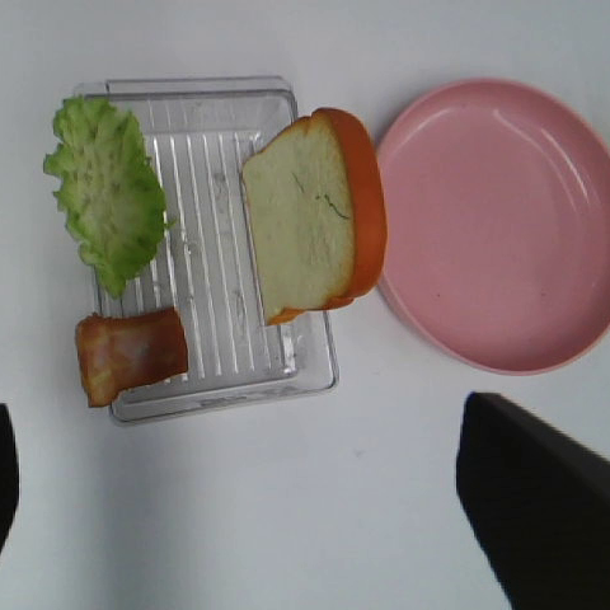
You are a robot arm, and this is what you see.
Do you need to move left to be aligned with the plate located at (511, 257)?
no
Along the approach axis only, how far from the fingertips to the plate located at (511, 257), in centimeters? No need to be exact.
34
